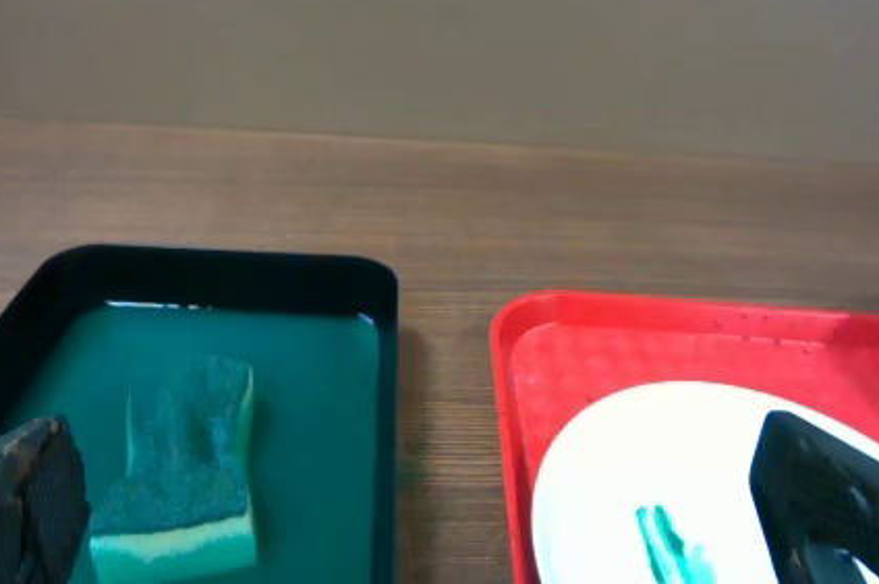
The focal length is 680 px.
- From the camera's point of view, which way should the gripper move to reach the green sponge at pixel column 173, row 520, left or right?
= left
- Where, left or right, would the dark green tray at pixel column 121, row 307 be in a top-bottom flipped copy of the picture?
= left
